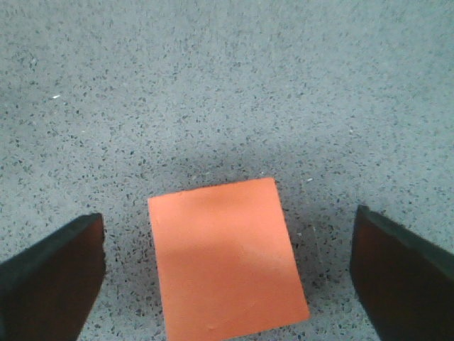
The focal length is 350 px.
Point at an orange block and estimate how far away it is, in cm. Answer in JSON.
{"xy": [230, 283], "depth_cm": 14.3}
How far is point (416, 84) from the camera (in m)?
0.275
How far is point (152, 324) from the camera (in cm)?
18.9
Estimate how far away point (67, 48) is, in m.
0.248
